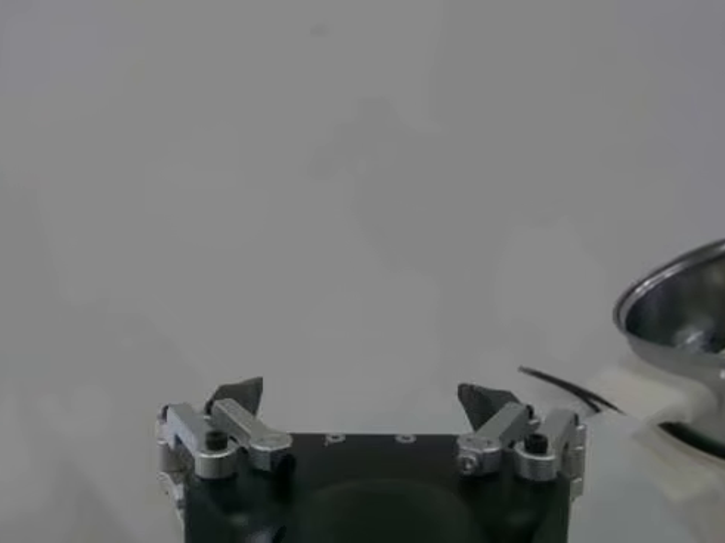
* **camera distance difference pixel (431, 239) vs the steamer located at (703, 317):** 8 inches
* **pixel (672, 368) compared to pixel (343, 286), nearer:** pixel (672, 368)
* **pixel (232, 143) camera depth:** 24 inches
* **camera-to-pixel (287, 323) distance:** 25 inches
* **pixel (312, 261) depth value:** 25 inches
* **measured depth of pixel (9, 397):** 24 inches
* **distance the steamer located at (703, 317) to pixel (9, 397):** 32 inches
